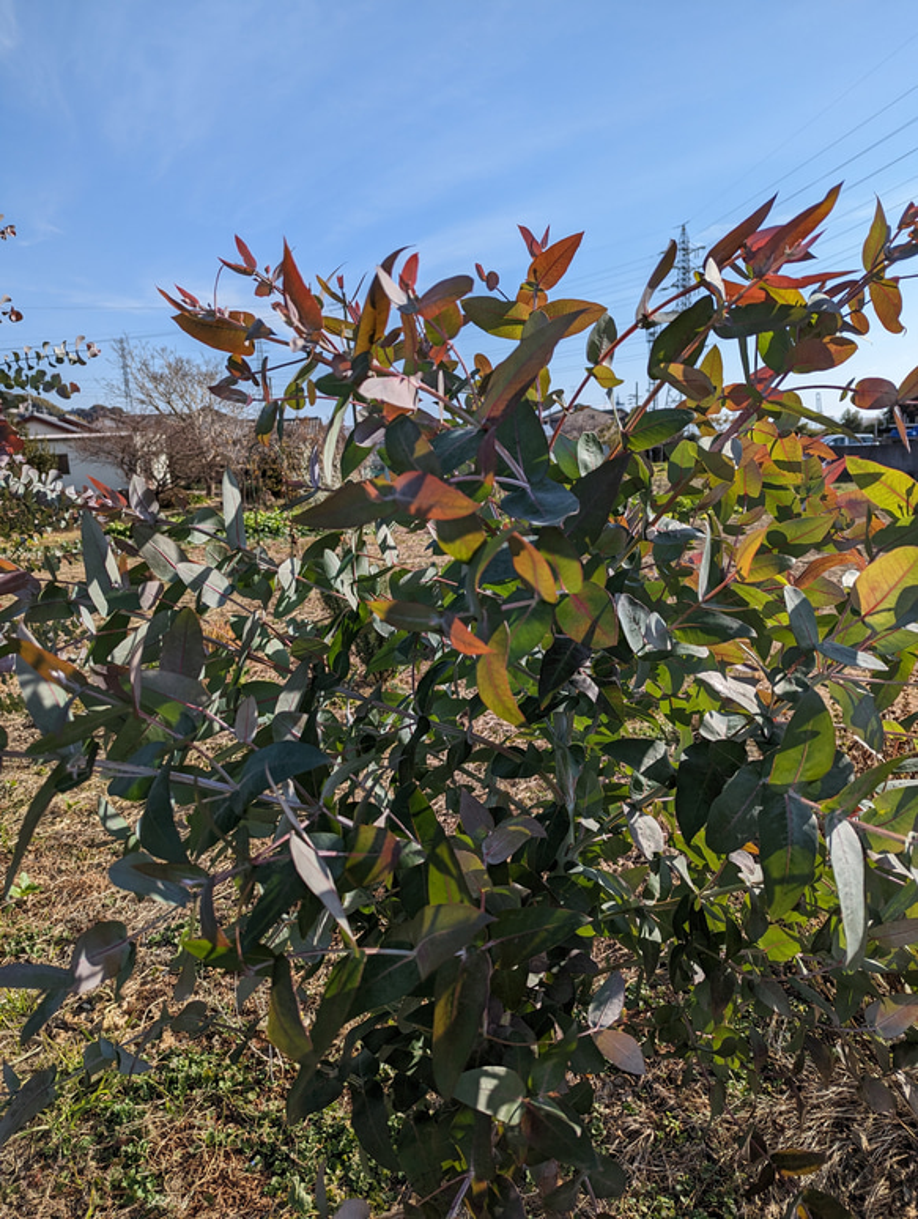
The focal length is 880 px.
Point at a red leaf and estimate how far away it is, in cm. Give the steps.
Pixel: (375, 309)
Edge pixels: (359, 355), (402, 246)
Size in pixels = √((402 - 359)² + (355 - 246)²) = 117 px
Physical size ≈ 7.2 cm
Distance from the camera = focal length · physical size / size in pixels = 880 · 7.2 / 117 = 54.2 cm
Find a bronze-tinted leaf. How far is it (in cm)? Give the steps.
Pixel: (498, 679)
Edge pixels: (498, 627), (506, 722)
Size in pixels = √((506 - 498)² + (722 - 627)²) = 95 px
Physical size ≈ 5.2 cm
Distance from the camera = focal length · physical size / size in pixels = 880 · 5.2 / 95 = 48.2 cm
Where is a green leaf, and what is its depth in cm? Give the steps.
Pixel: (849, 884)
Edge pixels: (841, 818), (857, 956)
Size in pixels = √((857 - 841)² + (956 - 818)²) = 139 px
Physical size ≈ 8.2 cm
Distance from the camera = focal length · physical size / size in pixels = 880 · 8.2 / 139 = 51.9 cm
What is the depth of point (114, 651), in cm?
74.8
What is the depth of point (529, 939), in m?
0.562
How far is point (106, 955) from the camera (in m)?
0.554
